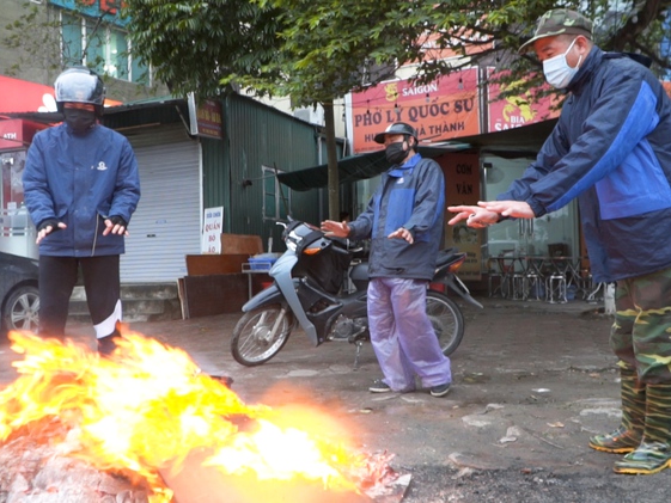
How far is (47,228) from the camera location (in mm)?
3508

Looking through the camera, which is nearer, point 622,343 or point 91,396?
point 91,396

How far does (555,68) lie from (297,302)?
3.02 m

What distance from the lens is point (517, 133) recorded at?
32.0 ft

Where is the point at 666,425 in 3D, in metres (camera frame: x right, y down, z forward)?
(1.45, 0.77, 2.89)

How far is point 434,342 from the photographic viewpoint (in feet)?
14.8

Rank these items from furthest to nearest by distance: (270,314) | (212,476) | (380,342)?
(270,314)
(380,342)
(212,476)

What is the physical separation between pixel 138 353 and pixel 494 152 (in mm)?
10714

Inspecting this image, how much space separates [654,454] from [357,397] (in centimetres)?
208

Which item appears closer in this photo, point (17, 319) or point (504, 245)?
point (17, 319)

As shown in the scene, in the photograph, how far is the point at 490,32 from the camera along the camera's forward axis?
7.34m

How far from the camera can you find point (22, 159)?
13630mm

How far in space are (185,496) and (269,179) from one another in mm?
12050

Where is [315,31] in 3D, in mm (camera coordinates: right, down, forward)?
(-219, -2362, 7050)

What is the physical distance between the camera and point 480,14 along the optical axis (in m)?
6.80

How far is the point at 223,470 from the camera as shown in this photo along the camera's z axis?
2.18 m

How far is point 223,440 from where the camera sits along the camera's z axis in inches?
92.0

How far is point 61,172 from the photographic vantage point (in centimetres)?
368

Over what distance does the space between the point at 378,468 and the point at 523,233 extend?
12.6 m

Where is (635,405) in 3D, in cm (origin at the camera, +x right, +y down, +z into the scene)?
(142, 73, 312)

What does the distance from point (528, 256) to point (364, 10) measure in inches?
327

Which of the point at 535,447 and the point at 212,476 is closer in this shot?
the point at 212,476

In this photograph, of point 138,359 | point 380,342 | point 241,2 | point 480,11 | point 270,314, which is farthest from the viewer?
point 241,2
